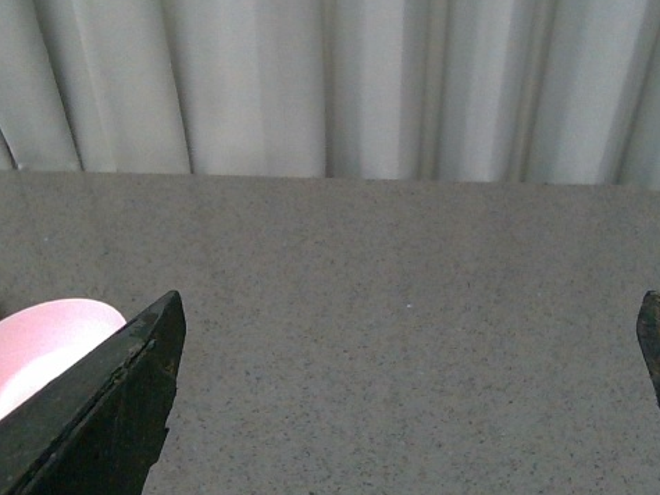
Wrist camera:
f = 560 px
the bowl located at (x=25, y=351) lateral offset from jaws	left: 0.270m
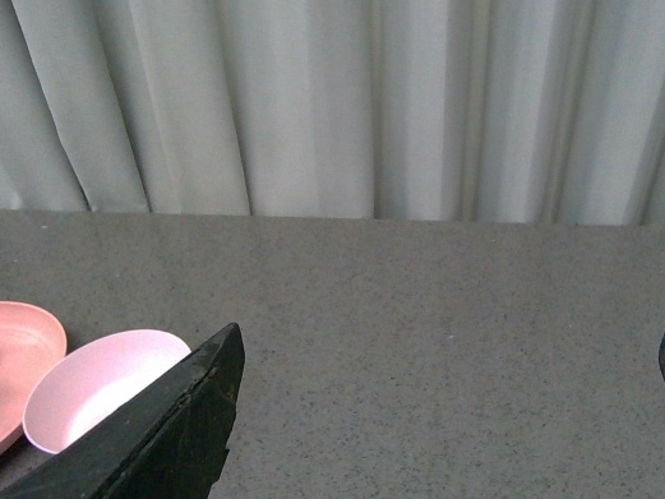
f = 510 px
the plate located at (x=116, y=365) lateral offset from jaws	left: 0.258m
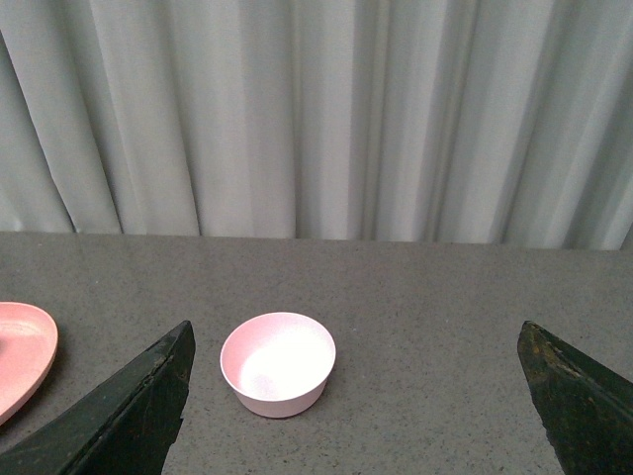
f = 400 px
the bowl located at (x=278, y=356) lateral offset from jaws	left: 0.055m
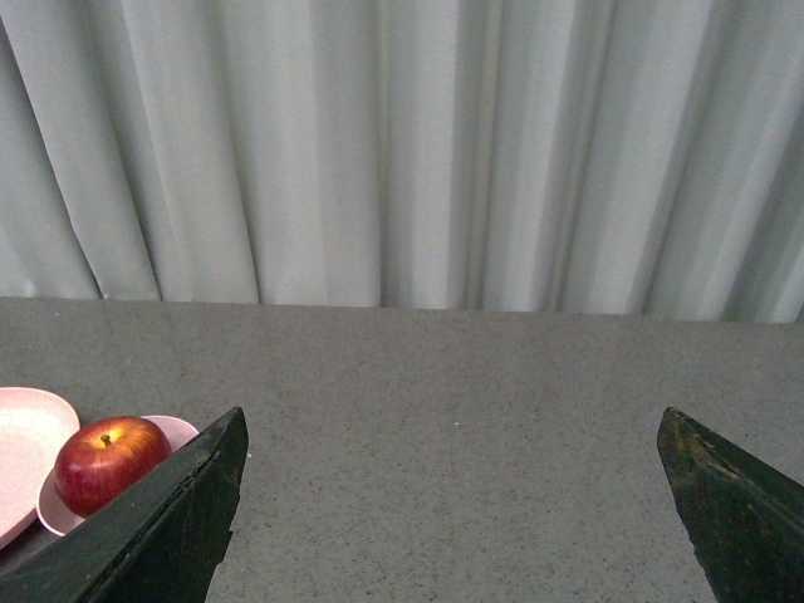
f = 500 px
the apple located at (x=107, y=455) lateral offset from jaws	left: 0.223m
